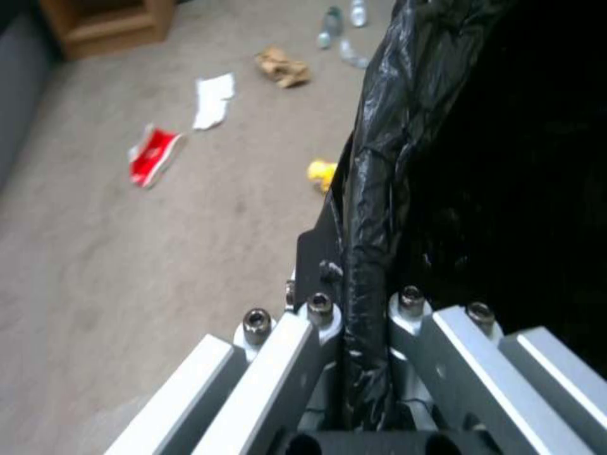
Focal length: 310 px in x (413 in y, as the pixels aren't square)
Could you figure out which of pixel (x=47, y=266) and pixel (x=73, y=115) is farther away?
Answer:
Pixel (x=73, y=115) is the more distant one.
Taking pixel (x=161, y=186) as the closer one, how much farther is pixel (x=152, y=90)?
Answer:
By about 288 mm.
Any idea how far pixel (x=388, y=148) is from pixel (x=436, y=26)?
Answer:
That's roughly 42 mm.
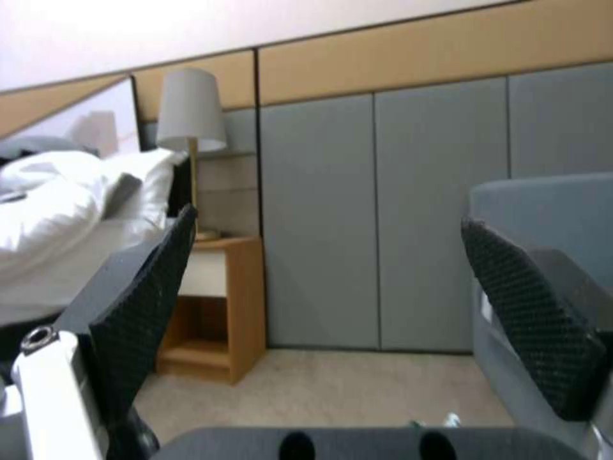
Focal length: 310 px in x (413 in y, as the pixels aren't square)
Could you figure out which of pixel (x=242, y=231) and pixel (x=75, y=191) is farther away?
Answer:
Pixel (x=242, y=231) is the more distant one.
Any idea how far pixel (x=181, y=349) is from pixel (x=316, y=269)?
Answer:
That's roughly 674 mm.
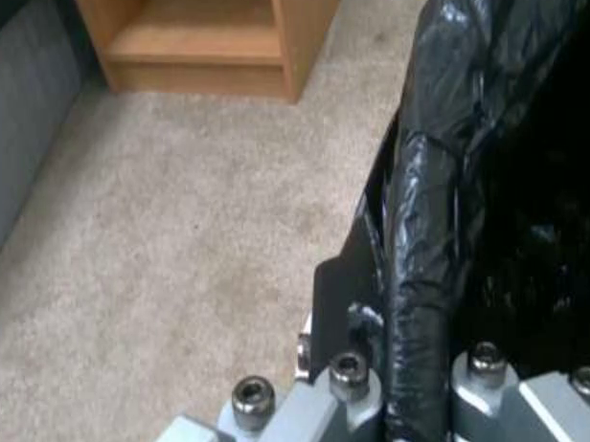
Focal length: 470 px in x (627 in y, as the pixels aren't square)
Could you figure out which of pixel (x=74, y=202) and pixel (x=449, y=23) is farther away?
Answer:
Pixel (x=74, y=202) is the more distant one.
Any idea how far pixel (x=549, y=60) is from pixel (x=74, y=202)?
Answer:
That's roughly 794 mm.
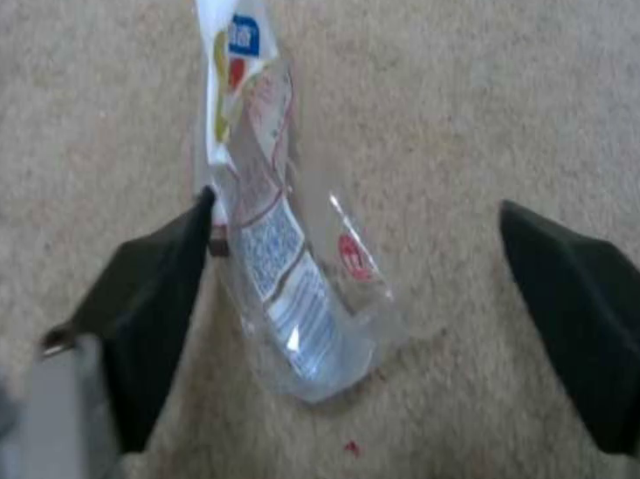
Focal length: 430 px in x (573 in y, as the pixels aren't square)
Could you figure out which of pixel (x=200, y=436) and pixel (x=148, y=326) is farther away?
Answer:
Pixel (x=200, y=436) is the more distant one.
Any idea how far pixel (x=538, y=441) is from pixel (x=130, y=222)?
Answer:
That's roughly 138 mm.
